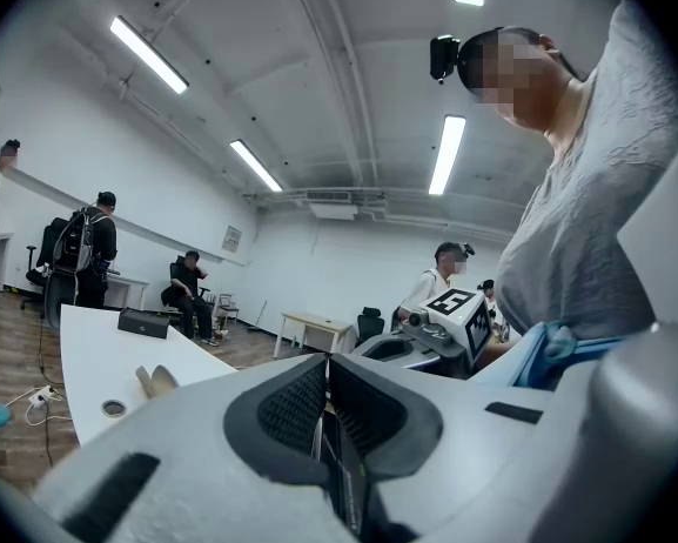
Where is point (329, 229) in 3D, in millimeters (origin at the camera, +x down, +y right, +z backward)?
(-949, -208, -3958)

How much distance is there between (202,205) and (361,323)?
3848 millimetres

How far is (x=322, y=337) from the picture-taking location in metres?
3.460

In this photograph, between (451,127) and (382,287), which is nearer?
(451,127)

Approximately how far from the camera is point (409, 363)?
0.542ft

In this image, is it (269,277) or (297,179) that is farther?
(269,277)

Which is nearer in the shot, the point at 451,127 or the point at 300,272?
the point at 451,127

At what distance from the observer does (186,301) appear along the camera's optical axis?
2062mm

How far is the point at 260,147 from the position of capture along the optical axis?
260.7 centimetres

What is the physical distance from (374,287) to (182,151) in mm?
4450

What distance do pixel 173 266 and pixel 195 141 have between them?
7.057ft

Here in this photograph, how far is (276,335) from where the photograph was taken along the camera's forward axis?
12.161 ft

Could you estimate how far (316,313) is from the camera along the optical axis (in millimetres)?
3578

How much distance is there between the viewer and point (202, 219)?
9.675 feet

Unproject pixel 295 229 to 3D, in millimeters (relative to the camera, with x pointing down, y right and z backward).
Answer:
(-1028, -1060, -4201)

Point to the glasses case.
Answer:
[155,379]

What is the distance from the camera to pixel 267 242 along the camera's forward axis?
434.4cm

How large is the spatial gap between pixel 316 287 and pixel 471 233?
128.38 inches
